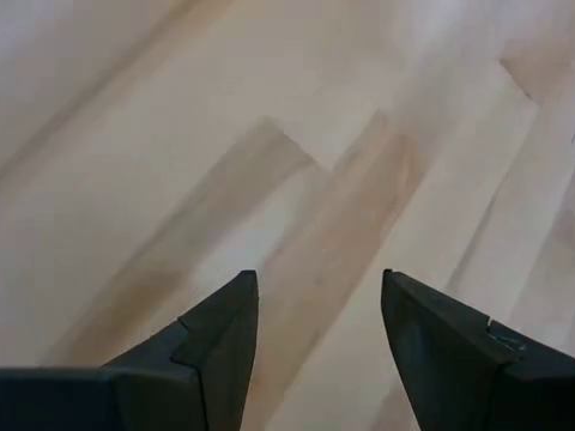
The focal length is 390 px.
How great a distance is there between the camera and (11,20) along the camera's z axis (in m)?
0.15

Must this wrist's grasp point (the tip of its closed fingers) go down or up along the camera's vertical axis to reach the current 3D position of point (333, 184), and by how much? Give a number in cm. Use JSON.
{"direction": "up", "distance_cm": 3.5}

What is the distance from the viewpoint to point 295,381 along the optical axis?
169mm

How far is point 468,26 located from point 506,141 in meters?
0.07

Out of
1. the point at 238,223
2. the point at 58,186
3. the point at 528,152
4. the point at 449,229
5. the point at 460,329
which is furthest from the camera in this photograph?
the point at 528,152

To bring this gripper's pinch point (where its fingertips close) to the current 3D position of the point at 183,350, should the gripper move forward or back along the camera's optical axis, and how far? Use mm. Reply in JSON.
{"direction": "back", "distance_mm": 47}

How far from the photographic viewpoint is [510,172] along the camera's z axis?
0.23 meters

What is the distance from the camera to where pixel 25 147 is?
0.14 metres

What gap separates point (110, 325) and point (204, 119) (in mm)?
93

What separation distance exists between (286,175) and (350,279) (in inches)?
2.29

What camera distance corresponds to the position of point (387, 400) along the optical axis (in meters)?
0.18

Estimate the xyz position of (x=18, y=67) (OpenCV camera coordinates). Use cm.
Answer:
(-10.3, -5.6, 14.7)

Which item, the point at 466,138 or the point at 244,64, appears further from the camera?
the point at 466,138

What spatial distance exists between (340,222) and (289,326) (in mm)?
55

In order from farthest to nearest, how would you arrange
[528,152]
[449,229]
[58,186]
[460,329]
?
1. [528,152]
2. [449,229]
3. [58,186]
4. [460,329]

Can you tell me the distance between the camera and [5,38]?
0.15m

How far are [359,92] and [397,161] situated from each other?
41mm

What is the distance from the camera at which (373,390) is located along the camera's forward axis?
0.18 meters

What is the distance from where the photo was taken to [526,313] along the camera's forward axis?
0.22 m

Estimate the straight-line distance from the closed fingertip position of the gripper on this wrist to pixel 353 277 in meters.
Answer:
0.08

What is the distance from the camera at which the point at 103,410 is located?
3.5 cm

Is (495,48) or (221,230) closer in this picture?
(221,230)

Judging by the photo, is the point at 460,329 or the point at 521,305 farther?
the point at 521,305

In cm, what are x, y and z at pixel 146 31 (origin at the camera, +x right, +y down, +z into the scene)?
(-6.1, -7.9, 16.7)

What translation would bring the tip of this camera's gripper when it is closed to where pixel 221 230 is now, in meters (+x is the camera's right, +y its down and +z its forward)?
(-0.039, -0.014, 0.057)

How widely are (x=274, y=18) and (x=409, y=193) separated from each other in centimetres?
11.1

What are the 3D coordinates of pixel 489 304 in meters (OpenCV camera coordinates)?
(0.112, 0.050, 0.214)
